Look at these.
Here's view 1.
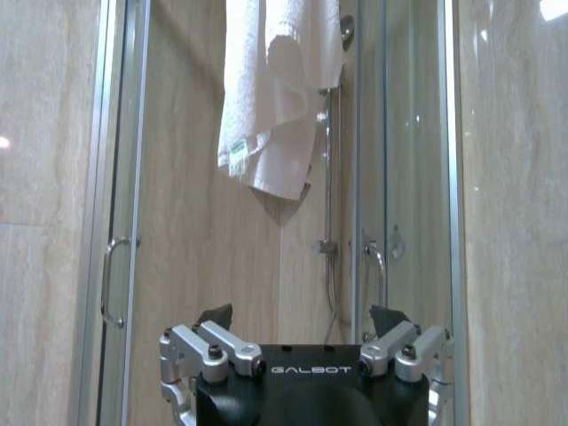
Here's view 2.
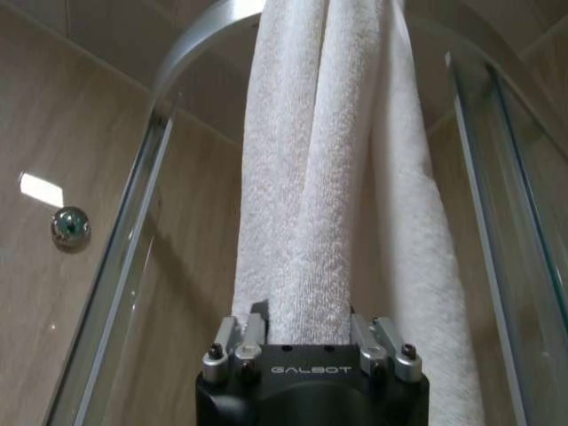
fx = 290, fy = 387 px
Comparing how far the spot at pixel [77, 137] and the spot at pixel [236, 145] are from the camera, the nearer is the spot at pixel [77, 137].
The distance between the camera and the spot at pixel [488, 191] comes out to 15.2 in.
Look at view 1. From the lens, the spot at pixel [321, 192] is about 51.4 in away.
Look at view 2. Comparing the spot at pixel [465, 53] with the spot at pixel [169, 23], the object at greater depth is the spot at pixel [169, 23].
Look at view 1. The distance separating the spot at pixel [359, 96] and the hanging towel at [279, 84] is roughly 29.7 in.
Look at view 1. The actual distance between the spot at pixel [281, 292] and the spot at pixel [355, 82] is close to 31.8 in.
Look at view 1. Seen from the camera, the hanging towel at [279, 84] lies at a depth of 19.4 in.
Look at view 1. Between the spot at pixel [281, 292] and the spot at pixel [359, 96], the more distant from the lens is the spot at pixel [281, 292].
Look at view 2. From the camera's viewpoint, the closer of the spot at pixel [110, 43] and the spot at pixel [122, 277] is the spot at pixel [122, 277].
